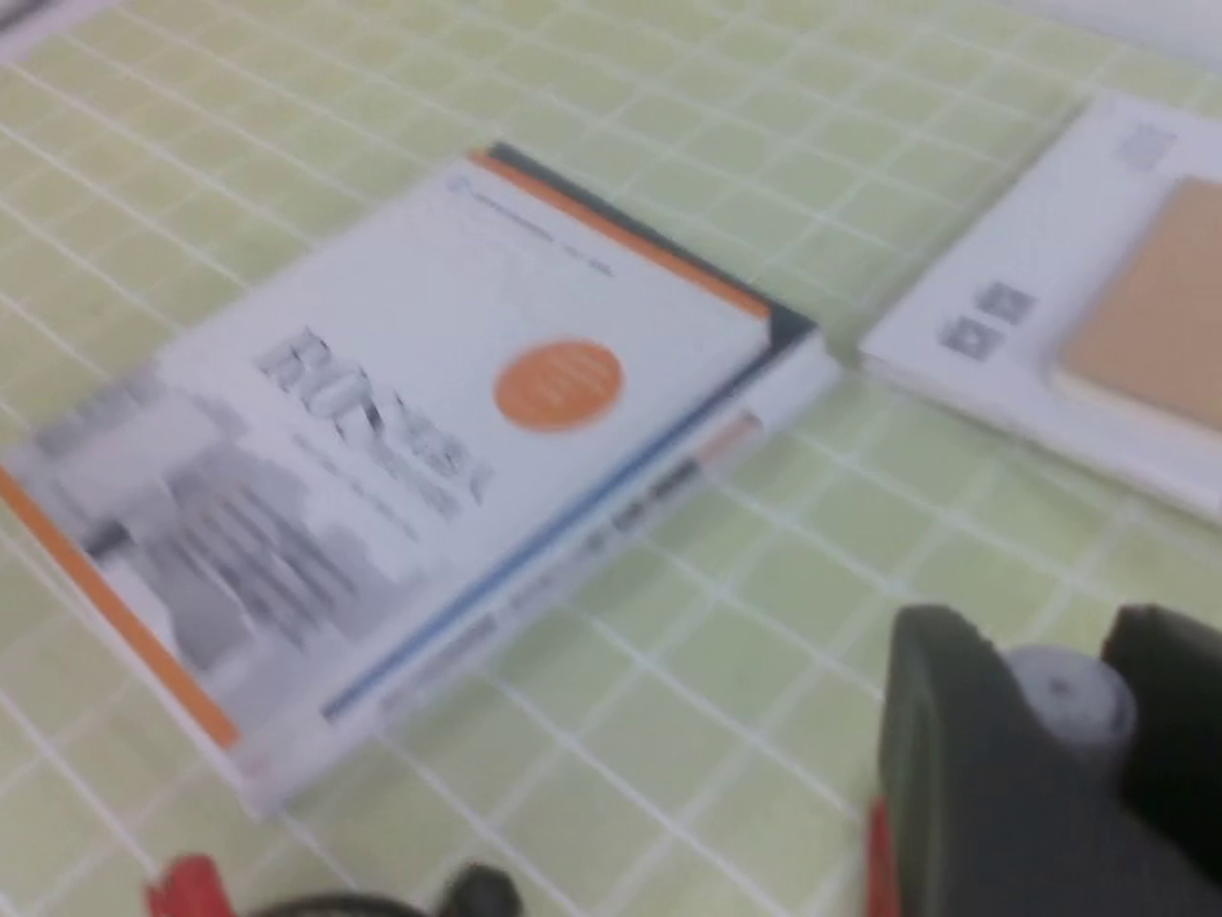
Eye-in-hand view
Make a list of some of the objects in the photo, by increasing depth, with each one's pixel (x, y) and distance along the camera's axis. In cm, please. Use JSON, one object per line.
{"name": "white book", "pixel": [329, 497], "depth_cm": 43.0}
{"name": "brown notebook", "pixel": [1152, 342], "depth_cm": 45.6}
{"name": "white book", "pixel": [982, 333], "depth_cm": 48.4}

